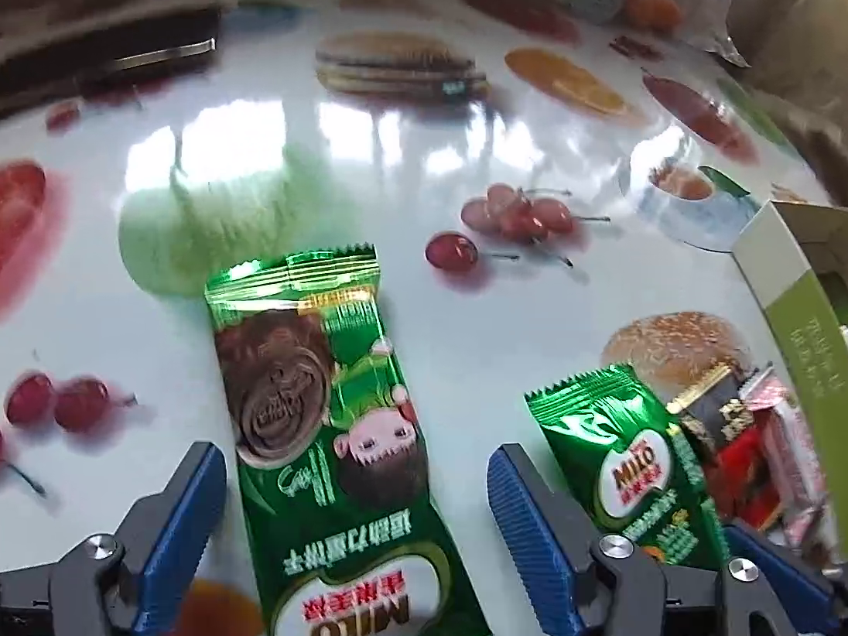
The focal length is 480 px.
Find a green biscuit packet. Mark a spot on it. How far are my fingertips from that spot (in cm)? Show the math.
Where the fingertips would meet: pixel (352, 455), depth ≈ 13.1 cm
Green biscuit packet: pixel (371, 608), depth ≈ 9.9 cm
Forward = object depth - fingertip depth = 9.9 - 13.1 = -3.2 cm
Right of the fingertips ≈ 0.4 cm
Down from the fingertips ≈ 3.1 cm
Distance = √(forward² + right² + down²) = √((-3.2)² + 0.4² + 3.1²) = 4.5 cm
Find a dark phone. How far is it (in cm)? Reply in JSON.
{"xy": [143, 49], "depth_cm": 21.4}
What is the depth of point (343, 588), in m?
0.101
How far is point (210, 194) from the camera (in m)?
0.169
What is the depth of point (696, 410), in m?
0.129
